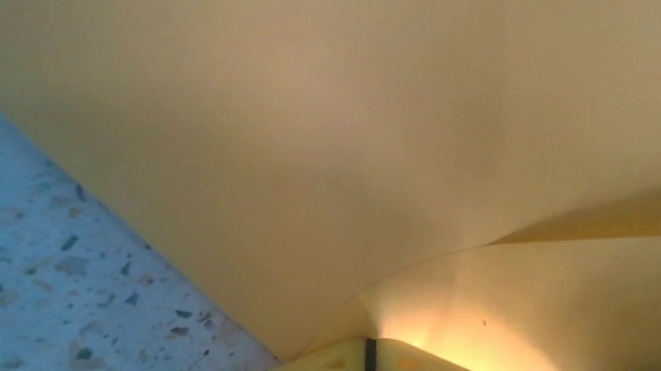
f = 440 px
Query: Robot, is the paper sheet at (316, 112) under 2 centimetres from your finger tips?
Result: nope
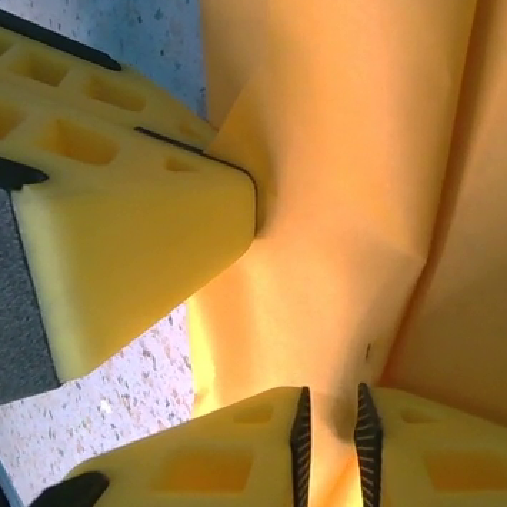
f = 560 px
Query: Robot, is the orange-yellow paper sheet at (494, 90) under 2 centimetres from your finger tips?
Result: nope
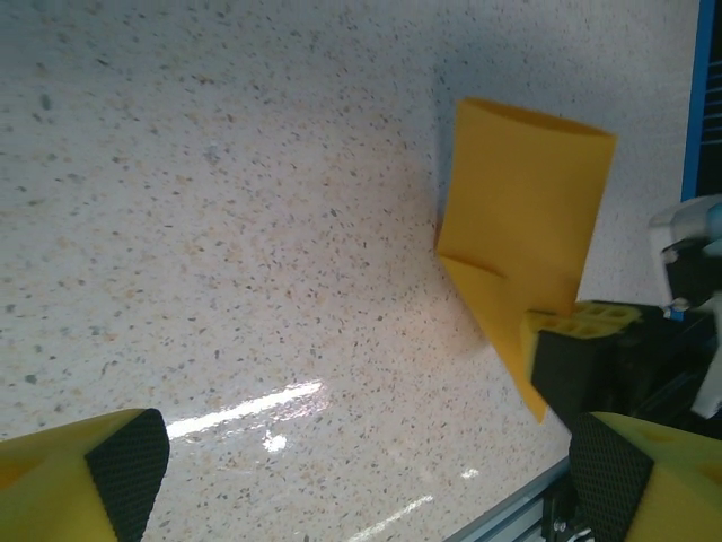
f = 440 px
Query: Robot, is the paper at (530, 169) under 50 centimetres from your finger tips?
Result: yep
